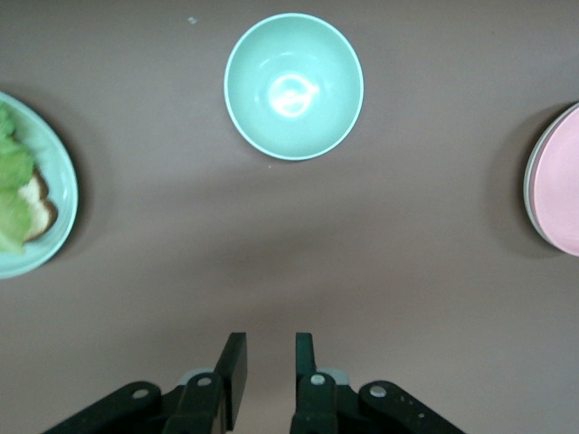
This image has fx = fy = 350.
Input: Compared with the point at (118, 90), is the point at (218, 340) closer to the camera? Return a boolean.
Output: False
Input: Compared with the point at (518, 396), is the point at (133, 366) closer to the camera? Return a boolean.
Output: True
Input: Compared with the point at (483, 119), is the point at (535, 320) closer to the camera? Return a boolean.
Output: False
Input: Estimate the camera's range to the point at (330, 89).
Output: ~374 millimetres
Input: how far between the point at (218, 340) and the point at (133, 366)
Output: ~112 millimetres
Input: Any idea how far the point at (535, 320) is from the point at (483, 119)?
Output: ~293 millimetres
